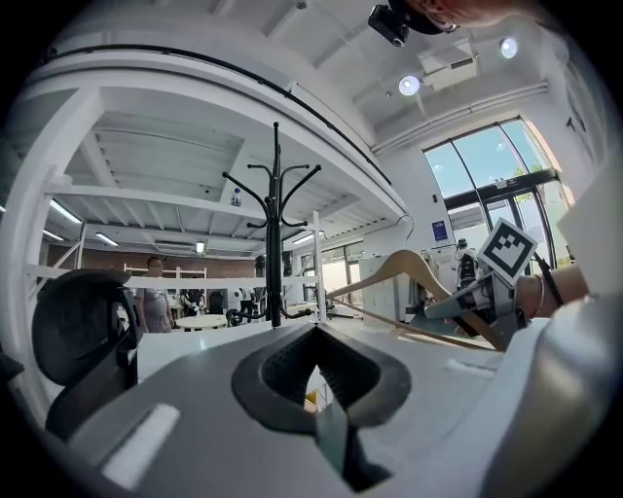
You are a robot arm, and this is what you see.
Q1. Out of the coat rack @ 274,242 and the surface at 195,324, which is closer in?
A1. The coat rack @ 274,242, I think.

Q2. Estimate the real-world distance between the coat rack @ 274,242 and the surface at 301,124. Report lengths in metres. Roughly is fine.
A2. ~1.43 metres

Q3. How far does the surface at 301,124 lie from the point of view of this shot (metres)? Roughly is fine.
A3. The depth is 1.23 metres.

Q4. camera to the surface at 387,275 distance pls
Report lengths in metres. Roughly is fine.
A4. That's 0.28 metres.

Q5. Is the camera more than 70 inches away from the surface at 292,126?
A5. Nope

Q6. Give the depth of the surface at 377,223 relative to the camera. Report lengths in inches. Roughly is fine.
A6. Depth: 149 inches.

